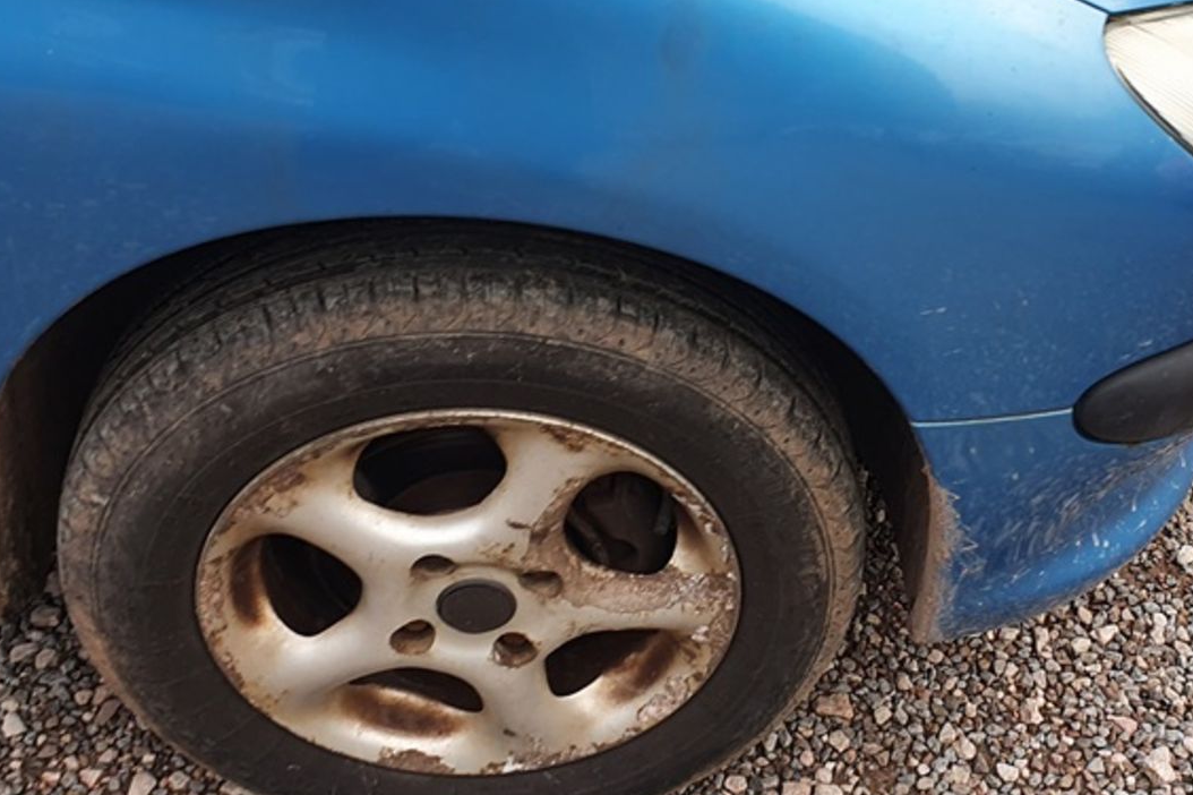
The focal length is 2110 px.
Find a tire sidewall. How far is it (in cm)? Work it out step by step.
Position in the image: (456, 378)
Endpoints: (91, 574), (834, 555)
Size in pixels = sqrt((834 - 91)^2 + (574 - 555)^2) = 743 px
Actual size: about 53.9 cm
Distance = focal length * actual size / size in pixels = 2110 * 53.9 / 743 = 153.1 cm
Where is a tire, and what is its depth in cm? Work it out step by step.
Position in the image: (404, 475)
Endpoints: (65, 520), (860, 539)
Size in pixels = sqrt((860 - 65)^2 + (539 - 520)^2) = 795 px
Actual size: about 58.4 cm
Distance = focal length * actual size / size in pixels = 2110 * 58.4 / 795 = 155.0 cm
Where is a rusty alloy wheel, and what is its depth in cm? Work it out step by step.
Position in the image: (469, 589)
Endpoints: (196, 593), (739, 589)
Size in pixels = sqrt((739 - 196)^2 + (593 - 589)^2) = 543 px
Actual size: about 41.4 cm
Distance = focal length * actual size / size in pixels = 2110 * 41.4 / 543 = 160.9 cm
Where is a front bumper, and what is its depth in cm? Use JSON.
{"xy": [1108, 449], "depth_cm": 155.4}
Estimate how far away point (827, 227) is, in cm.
139.0
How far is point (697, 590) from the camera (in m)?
1.599
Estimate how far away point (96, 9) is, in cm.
129.9
